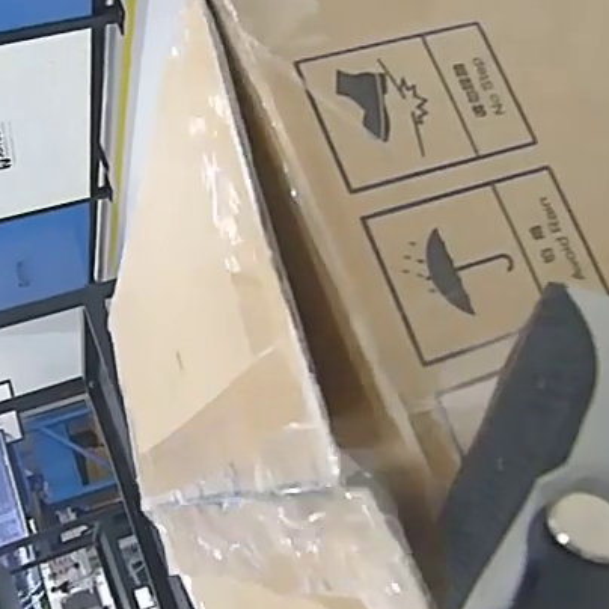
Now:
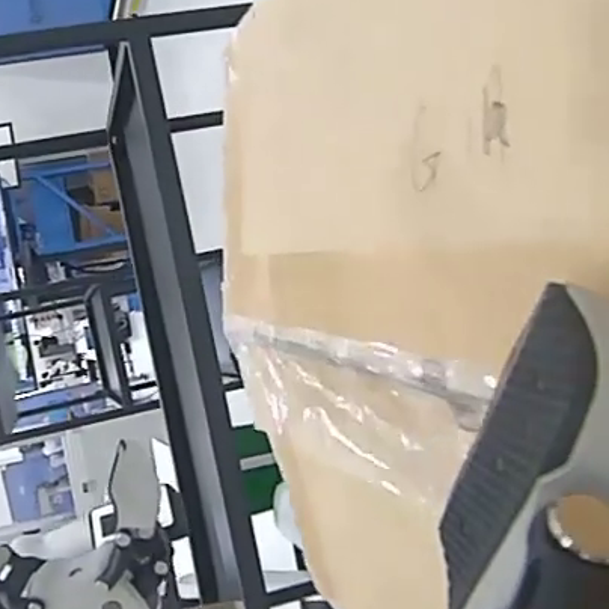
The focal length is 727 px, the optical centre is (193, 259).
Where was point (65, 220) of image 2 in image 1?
[71, 466]
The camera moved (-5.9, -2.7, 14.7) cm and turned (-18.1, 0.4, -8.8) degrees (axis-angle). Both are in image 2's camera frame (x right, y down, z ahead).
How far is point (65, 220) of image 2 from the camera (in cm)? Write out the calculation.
Match in image 1: (71, 466)
Lens distortion: small
With the camera's turn undone = (71, 466) rotated by (18.1, -0.4, 8.8) degrees = (58, 211)
Shift in y = 211 − 220 = -9 px, too small to triangulate
Estimated depth ≈ 310.3 cm
